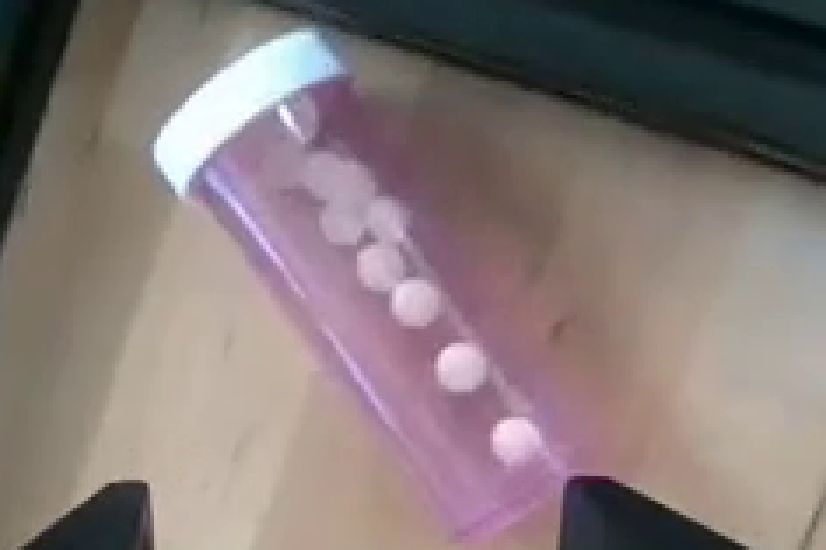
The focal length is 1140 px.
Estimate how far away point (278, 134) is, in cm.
14.3
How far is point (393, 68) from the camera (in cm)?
15.5
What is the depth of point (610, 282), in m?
0.146
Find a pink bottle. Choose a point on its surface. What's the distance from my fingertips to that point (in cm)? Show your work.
Where the fingertips would meet: at (375, 522), depth ≈ 10.9 cm
Pink bottle: at (376, 331), depth ≈ 14.9 cm
Ahead = object depth − fingertip depth = 14.9 − 10.9 = 4.0 cm
Right of the fingertips ≈ 0.4 cm
Down from the fingertips ≈ -1.8 cm
Distance = √(ahead² + right² + down²) = √(4.0² + 0.4² + (-1.8)²) = 4.4 cm
